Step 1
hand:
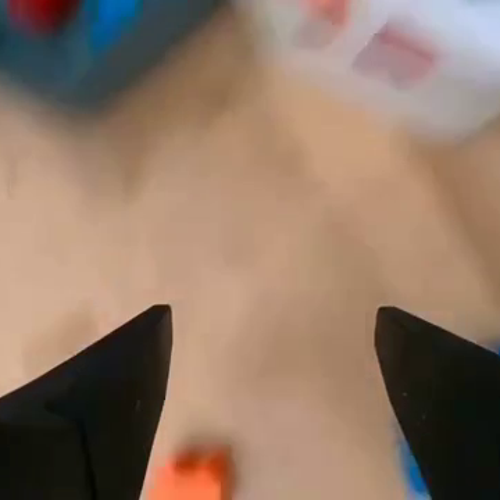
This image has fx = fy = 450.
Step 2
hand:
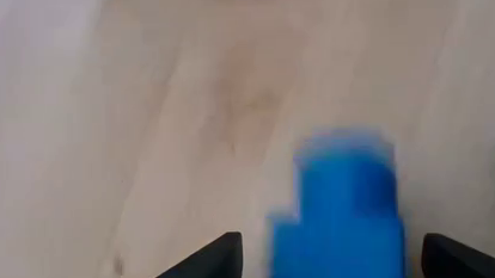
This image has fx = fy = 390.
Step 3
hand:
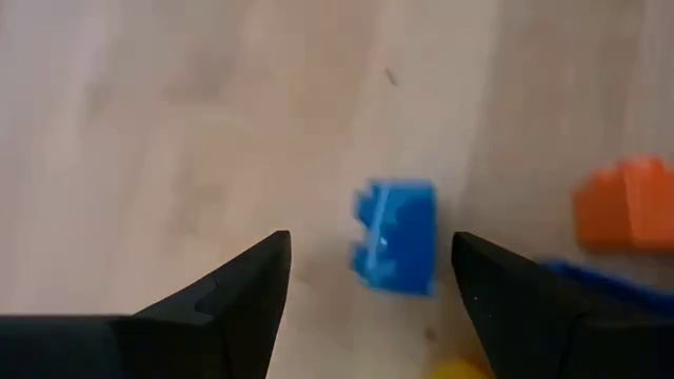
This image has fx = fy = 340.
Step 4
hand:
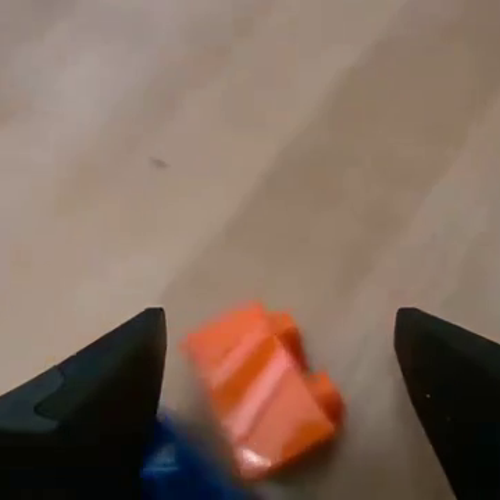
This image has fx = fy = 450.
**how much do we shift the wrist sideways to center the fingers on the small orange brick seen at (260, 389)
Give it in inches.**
Left: 0.2 in.

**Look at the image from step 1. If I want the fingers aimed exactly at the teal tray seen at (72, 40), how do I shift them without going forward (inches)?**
Left: 4.2 in; up: 3.3 in.

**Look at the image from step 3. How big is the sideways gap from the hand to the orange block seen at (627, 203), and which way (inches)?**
Right: 2.6 in.

